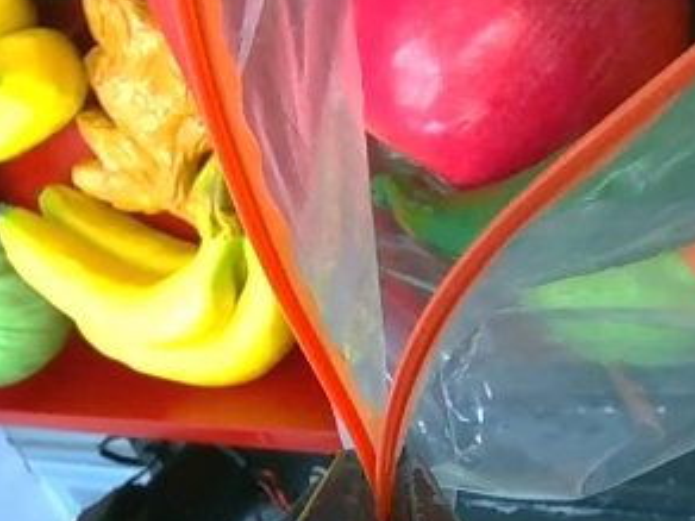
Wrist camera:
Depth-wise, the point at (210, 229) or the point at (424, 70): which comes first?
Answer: point at (424, 70)
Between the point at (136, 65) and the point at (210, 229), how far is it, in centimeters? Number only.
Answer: 8.3
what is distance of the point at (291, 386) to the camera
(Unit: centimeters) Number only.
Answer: 45.7
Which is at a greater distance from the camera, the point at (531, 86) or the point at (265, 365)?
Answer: point at (265, 365)
